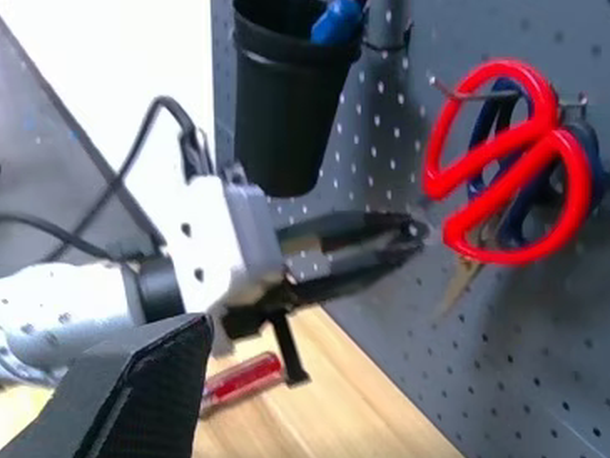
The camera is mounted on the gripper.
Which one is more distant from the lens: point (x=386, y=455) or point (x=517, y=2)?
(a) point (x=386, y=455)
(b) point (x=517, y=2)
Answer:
a
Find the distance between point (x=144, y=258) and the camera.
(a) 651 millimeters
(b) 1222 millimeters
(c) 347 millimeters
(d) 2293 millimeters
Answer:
c
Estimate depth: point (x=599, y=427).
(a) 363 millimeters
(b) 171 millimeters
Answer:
a
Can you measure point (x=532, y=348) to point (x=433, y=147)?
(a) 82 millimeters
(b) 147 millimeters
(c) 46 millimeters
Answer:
b
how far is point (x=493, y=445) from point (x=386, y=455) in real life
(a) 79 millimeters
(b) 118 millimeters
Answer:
a
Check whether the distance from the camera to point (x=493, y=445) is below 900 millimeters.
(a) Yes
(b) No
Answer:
a
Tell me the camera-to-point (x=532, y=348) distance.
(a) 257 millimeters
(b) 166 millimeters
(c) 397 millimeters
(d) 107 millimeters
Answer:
c
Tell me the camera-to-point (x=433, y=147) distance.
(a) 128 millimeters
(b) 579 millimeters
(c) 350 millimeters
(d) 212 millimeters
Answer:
c
